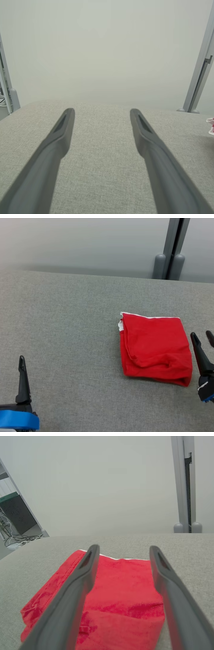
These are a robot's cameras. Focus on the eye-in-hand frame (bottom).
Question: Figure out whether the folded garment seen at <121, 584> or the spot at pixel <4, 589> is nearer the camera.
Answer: folded garment seen at <121, 584>

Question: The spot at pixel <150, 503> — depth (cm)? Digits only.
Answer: 60.3

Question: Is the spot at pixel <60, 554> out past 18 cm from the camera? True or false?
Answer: true

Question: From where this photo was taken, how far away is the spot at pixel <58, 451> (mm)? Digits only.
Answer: 688

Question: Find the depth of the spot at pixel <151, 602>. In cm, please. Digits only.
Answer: 16.5

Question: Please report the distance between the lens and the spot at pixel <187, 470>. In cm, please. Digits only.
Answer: 47.4

